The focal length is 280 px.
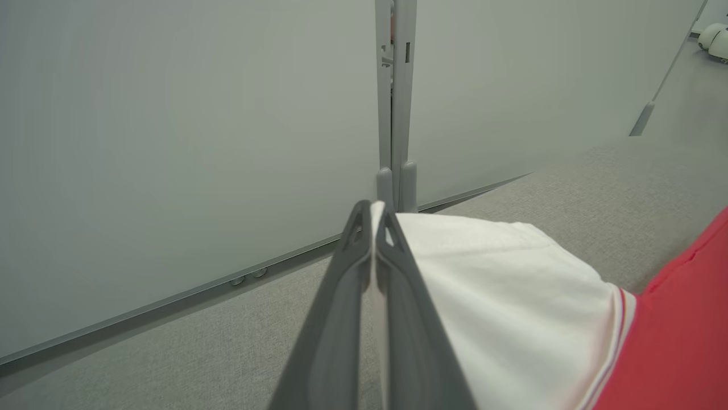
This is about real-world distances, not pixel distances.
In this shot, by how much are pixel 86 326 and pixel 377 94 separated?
0.759 meters

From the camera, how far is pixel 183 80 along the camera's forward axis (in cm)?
39.5

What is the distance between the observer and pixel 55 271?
1.550ft

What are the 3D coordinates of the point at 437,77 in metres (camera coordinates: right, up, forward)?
(0.145, 0.232, 0.543)

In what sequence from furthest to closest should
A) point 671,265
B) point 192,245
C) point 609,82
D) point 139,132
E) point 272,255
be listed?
1. point 609,82
2. point 272,255
3. point 192,245
4. point 139,132
5. point 671,265

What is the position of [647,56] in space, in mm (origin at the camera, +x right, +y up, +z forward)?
(762, 372, 699)

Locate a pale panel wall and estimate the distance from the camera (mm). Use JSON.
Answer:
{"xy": [170, 143], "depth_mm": 434}

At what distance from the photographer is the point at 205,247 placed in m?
0.565

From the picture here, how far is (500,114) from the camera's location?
653 millimetres

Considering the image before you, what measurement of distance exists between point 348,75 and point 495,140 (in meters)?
0.424

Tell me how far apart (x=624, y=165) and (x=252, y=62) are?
24.07 inches

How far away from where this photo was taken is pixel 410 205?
71.3cm

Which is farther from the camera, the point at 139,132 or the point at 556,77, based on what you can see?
the point at 556,77

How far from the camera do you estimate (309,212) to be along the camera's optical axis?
616mm

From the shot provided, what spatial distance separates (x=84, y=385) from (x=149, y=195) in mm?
324

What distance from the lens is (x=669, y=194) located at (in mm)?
364

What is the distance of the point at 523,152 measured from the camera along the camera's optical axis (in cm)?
75.7

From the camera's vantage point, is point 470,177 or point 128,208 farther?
point 470,177
